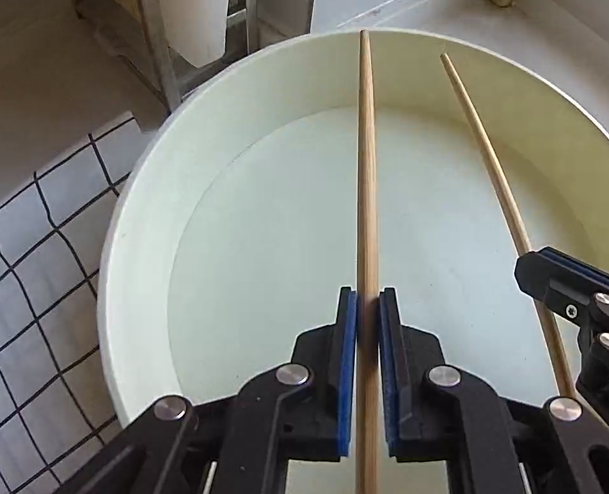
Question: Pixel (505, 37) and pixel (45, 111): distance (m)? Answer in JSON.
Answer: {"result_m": 0.451}

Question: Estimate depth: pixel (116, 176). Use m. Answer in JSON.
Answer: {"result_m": 0.216}

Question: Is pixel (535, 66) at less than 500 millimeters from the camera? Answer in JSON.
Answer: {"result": true}

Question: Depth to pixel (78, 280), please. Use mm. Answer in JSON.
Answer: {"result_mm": 214}

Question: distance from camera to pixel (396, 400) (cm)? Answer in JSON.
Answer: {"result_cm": 7.5}

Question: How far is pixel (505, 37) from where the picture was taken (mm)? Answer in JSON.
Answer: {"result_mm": 329}

